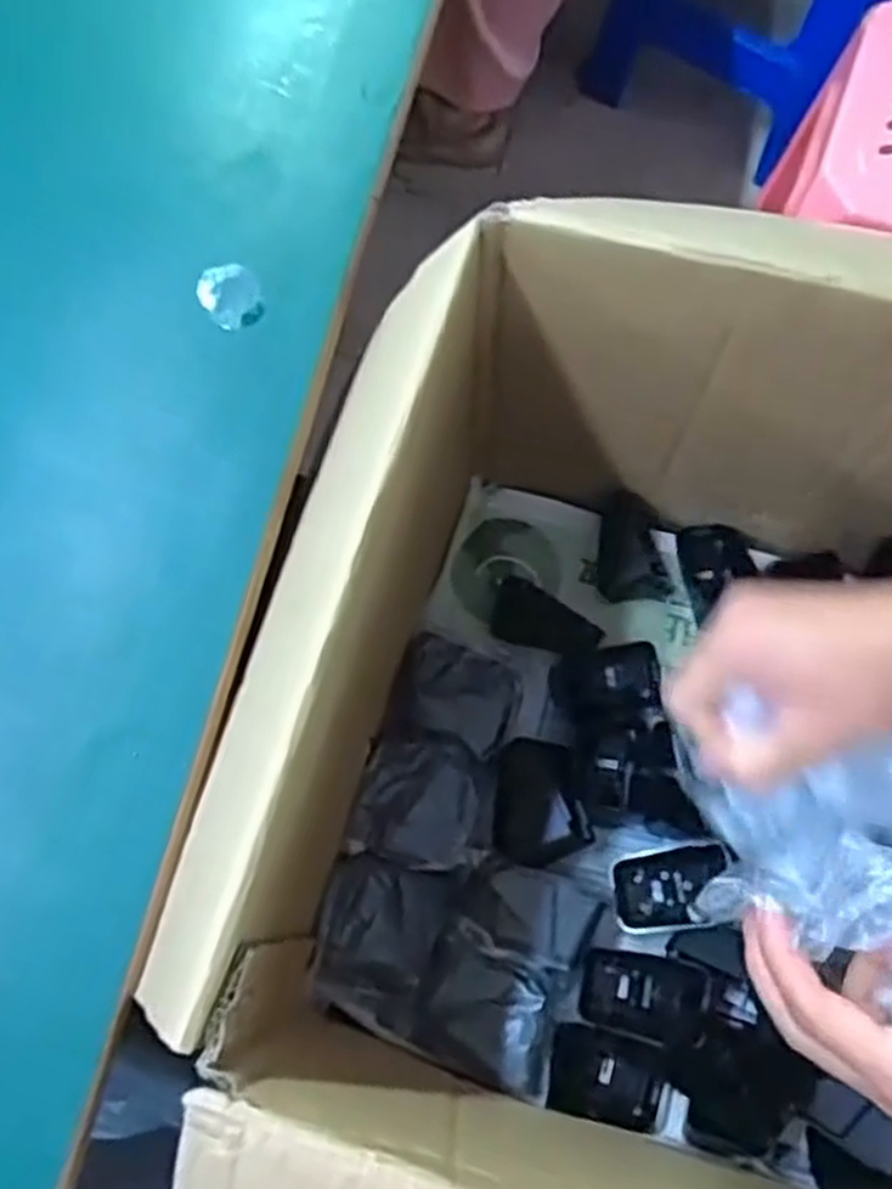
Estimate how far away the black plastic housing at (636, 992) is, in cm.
52.3
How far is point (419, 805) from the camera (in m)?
0.526
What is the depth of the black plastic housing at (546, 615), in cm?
59.8
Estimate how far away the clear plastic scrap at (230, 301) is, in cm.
47.8
